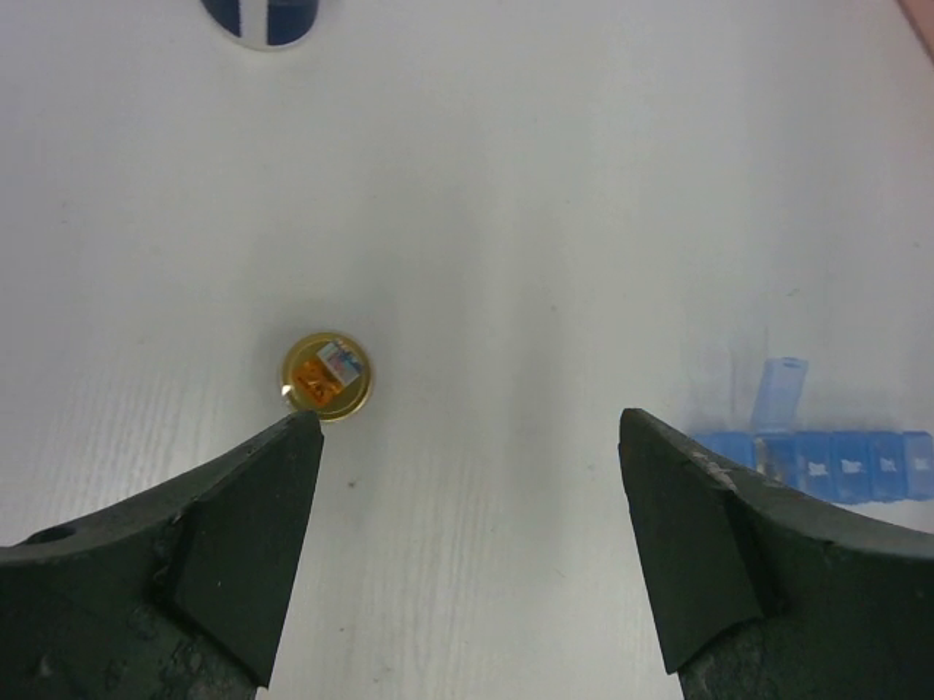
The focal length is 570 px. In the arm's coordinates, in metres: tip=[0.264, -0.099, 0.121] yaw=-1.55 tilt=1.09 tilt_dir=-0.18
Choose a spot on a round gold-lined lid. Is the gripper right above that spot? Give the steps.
Round gold-lined lid: pixel (326, 368)
Going straight down, the gripper lands at: (382, 434)
Offset right in the image ≈ -0.025 m
Offset up in the image ≈ 0.026 m
Image right, in the arm's axes = (cos(yaw), sin(yaw)) = (cos(-1.55), sin(-1.55)) = (0.021, -1.000)
Image up, in the arm's axes = (-sin(yaw), cos(yaw)) = (1.000, 0.021)
Move = offset right * image right + offset up * image up = -0.025 * (0.021, -1.000) + 0.026 * (1.000, 0.021) = (0.025, 0.026) m
New position = tip + move = (0.264, -0.099) + (0.025, 0.026) = (0.289, -0.073) m
Length of the move = sqrt(0.025^2 + 0.026^2) = 0.036 m
Lined up (within 0.02 m)? 0.036 >= 0.02, so no
